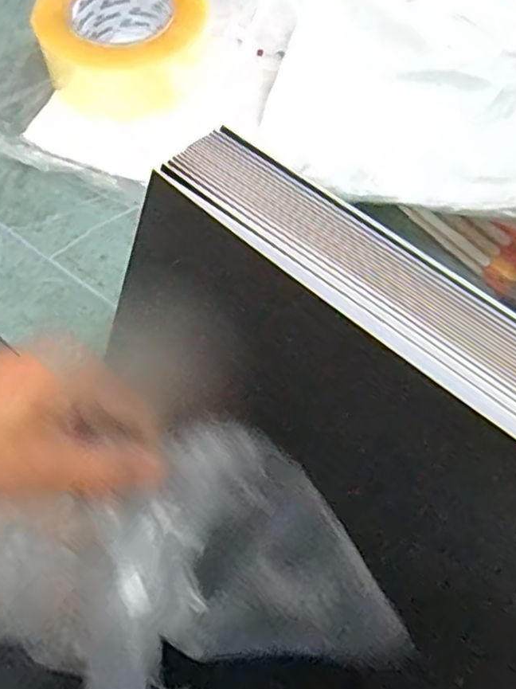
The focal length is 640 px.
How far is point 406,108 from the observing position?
0.392 meters

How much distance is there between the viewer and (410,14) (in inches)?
15.44

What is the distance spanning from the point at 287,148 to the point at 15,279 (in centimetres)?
21.2

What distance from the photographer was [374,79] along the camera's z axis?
0.403 m

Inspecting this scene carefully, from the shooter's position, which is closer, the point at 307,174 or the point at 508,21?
the point at 508,21

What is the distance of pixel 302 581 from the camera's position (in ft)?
0.864

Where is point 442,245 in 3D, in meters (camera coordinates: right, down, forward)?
(0.125, -0.068, 0.438)

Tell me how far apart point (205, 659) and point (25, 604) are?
4.12 inches

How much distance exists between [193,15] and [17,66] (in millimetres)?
159

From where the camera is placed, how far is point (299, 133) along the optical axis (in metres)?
0.445

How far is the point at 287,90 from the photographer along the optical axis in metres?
0.445

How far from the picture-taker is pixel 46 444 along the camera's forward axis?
0.797 ft

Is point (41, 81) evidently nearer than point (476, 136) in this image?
No

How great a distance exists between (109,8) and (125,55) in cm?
6.5

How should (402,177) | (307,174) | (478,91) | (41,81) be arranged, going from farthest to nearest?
1. (41,81)
2. (307,174)
3. (402,177)
4. (478,91)

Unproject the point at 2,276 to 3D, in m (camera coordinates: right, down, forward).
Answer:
(-0.178, -0.047, 0.436)

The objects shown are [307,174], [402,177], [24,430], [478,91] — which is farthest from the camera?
[307,174]

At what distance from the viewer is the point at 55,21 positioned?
1.534 ft

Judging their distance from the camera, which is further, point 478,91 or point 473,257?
point 473,257

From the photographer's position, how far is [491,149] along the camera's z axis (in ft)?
1.186

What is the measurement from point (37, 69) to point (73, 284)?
210mm

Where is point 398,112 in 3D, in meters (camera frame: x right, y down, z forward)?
(0.088, -0.145, 0.396)

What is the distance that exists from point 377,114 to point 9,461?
1.005 feet
